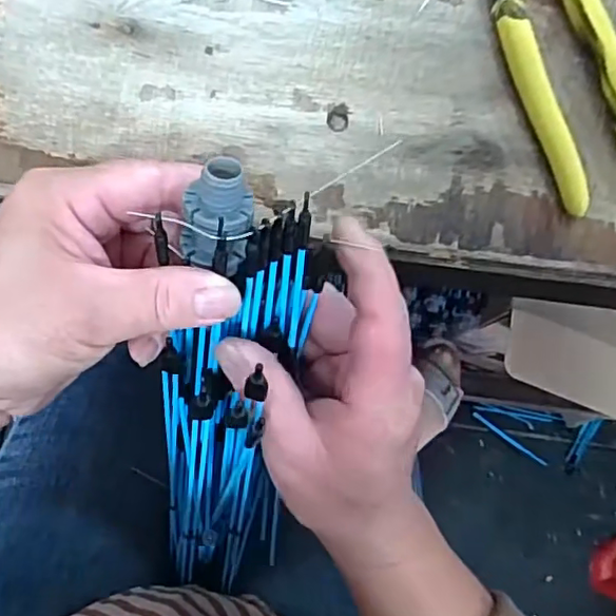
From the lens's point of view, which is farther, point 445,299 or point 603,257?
point 445,299

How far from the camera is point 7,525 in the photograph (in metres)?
0.346

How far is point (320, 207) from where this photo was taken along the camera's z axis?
28.9 cm

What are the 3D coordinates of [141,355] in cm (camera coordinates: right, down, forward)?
(-6.2, 1.8, 21.6)

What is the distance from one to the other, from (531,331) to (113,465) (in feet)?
1.712

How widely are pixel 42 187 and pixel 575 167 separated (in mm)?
226

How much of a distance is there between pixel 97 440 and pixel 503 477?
865mm

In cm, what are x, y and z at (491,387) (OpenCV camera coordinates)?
(30.1, 14.4, 110.8)

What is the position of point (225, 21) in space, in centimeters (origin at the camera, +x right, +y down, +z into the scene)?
(-4.2, -13.3, 30.3)

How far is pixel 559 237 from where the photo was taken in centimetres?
30.3

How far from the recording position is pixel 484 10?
32.3 cm

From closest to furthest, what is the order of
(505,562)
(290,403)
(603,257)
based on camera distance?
1. (290,403)
2. (603,257)
3. (505,562)

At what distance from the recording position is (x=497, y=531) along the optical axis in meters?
1.080

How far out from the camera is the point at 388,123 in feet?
0.997

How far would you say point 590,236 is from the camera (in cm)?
30.5

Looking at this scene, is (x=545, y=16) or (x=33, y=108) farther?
(x=545, y=16)

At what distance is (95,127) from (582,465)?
1048 millimetres

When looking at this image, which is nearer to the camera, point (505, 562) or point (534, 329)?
point (534, 329)

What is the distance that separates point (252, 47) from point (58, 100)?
94 millimetres

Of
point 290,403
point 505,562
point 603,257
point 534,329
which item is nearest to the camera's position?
point 290,403

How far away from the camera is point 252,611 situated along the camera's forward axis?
0.343m

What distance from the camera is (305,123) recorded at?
0.298m

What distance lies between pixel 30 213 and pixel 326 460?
13.5 centimetres
